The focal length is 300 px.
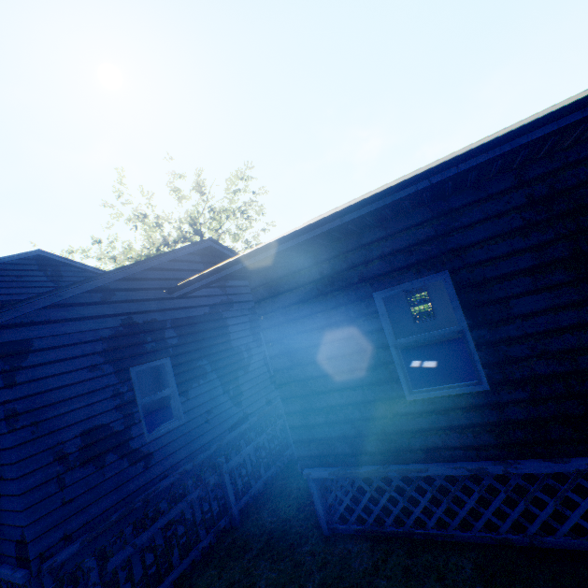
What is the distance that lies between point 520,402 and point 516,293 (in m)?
1.34

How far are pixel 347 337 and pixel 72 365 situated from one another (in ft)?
16.7

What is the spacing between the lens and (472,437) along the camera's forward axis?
390cm

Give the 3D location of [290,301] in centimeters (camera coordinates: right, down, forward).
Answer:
(-6, 13, 506)

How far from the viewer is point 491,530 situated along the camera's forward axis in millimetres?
4105

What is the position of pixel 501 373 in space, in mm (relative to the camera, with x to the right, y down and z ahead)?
(2585, 989, 3721)

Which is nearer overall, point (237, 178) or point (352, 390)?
point (352, 390)

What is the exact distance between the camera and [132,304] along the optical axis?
6.99 metres

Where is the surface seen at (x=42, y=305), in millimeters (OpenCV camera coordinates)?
(-4224, 189, 5036)

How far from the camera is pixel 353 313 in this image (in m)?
4.56

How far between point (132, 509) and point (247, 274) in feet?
16.2

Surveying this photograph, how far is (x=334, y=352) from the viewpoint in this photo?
15.5 ft

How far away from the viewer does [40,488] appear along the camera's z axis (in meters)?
4.73

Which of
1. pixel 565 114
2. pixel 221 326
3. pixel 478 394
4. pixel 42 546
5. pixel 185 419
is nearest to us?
pixel 565 114

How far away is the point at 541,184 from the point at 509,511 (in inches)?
160

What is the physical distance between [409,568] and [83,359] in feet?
20.7

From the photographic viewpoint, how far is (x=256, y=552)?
500cm

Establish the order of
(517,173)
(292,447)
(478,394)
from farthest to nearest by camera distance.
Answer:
(292,447), (478,394), (517,173)

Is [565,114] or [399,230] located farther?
[399,230]

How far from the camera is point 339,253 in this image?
4.63 meters

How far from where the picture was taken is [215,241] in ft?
30.6

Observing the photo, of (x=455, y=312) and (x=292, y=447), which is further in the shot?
(x=292, y=447)

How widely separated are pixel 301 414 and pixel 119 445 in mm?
3756
